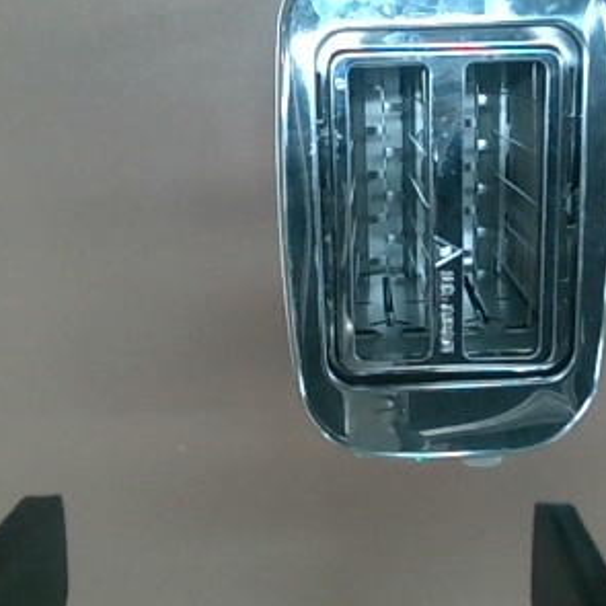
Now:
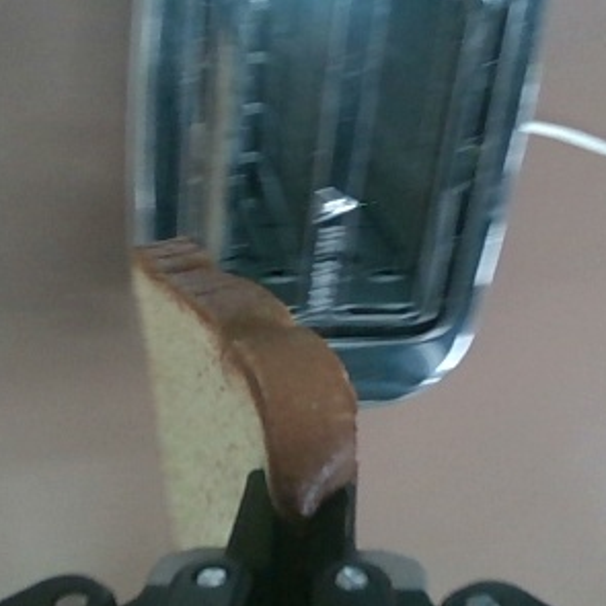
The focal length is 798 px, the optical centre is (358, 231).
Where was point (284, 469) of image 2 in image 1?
moved
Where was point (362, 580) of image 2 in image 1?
on the gripper
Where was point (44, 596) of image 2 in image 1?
on the gripper
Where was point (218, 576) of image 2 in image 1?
on the gripper
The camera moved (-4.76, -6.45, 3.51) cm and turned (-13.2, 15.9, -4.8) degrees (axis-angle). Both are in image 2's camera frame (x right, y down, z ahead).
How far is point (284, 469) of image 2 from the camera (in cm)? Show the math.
Same point in image 1: it moved, so can't triangulate
Depth ≈ 14.7 cm
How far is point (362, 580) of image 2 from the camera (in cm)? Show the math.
Same point in image 1: it moves with the camera, so can't triangulate
Depth ≈ 11.7 cm
